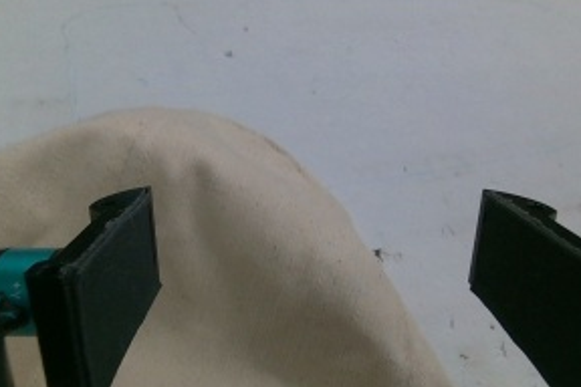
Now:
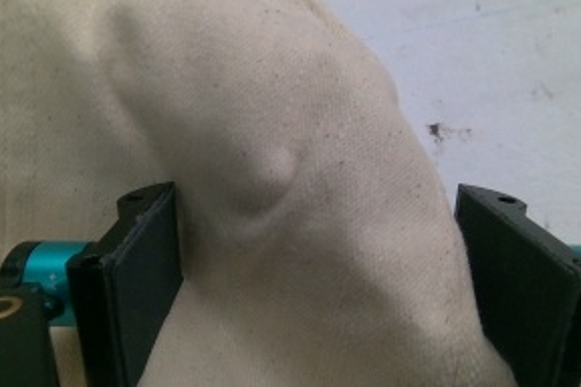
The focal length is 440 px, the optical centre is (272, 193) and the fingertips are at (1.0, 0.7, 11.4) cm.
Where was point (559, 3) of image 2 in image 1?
[457, 169]
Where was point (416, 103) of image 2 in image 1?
[365, 234]
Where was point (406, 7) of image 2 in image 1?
[357, 166]
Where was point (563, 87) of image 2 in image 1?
[461, 228]
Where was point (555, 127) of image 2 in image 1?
[456, 255]
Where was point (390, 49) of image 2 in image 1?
[346, 195]
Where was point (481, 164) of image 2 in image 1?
[408, 278]
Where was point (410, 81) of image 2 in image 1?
[361, 218]
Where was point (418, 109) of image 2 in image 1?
[367, 239]
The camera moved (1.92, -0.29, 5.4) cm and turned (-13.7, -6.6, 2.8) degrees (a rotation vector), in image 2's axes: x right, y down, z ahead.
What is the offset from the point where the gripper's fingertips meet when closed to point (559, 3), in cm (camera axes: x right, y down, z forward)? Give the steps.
In image 1: (457, 169)
Lens distortion: too large to triangulate
Estimated depth ≈ 15.7 cm
Right of the camera ≈ 10.4 cm
Down from the camera ≈ -6.9 cm
Offset = (right, down, depth) - fingertips = (10.4, -6.9, 15.7) - (1.0, 0.7, 11.4) = (9.4, -7.6, 4.3) cm
Would the fingertips close on that exact spot? no
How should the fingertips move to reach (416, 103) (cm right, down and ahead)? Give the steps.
In image 1: (365, 234)
Lens distortion: small
Without the rotation = (365, 234) rotated by (13.7, 6.6, -2.8) degrees = (420, 122)
Parallax in y = 122 - 103 = 19 px
Pixels from centre = 122 - 193 = -71 px
Depth = (focal length × move down - pixels from centre × move ahead) / parallax = (440 × (-0.29) - (-71) × 5.4) / 19 = (-127.6 - (-383.4)) / 19 = 255.8 / 19 = 13.5 cm
Right of the camera = (x - centre x) × depth / focal length = (416 - 272) × 13.5 / 440 = 4.4 cm
Down from the camera = (y - centre y) × depth / focal length = (103 - 193) × 13.5 / 440 = -2.8 cm
Offset = (right, down, depth) - fingertips = (4.4, -2.8, 13.5) - (1.0, 0.7, 11.4) = (3.4, -3.5, 2.1) cm
Would the fingertips close on that exact spot? no
